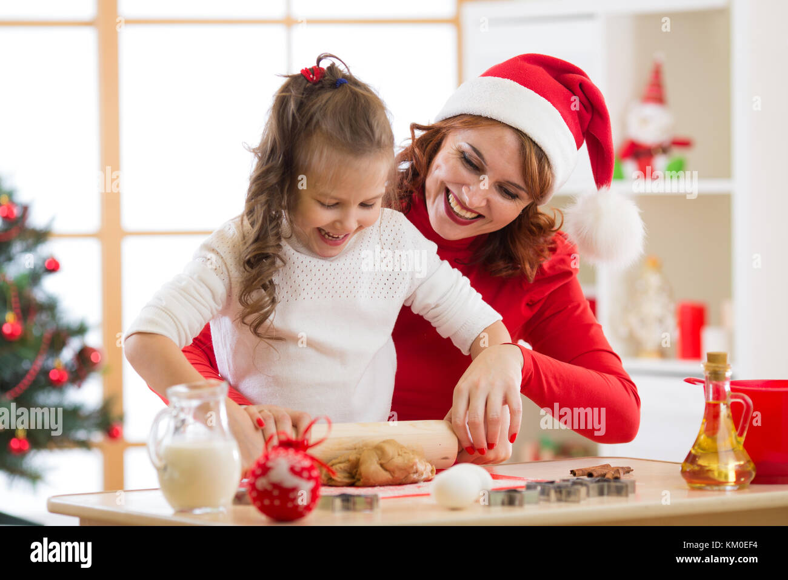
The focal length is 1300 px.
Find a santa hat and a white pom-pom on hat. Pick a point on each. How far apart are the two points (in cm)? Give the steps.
Santa hat: pixel (560, 138), depth ≈ 191.9 cm
White pom-pom on hat: pixel (606, 227), depth ≈ 203.5 cm
Offset in the image plane ≈ 15.3 cm
Depth offset = 203.5 - 191.9 = 11.6 cm
Distance = √(offset in the image plane² + depth offset²) = √(15.3² + 11.6²) = 19.2 cm
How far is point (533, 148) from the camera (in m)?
1.880
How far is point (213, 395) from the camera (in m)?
1.301
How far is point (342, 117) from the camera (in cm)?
164.8
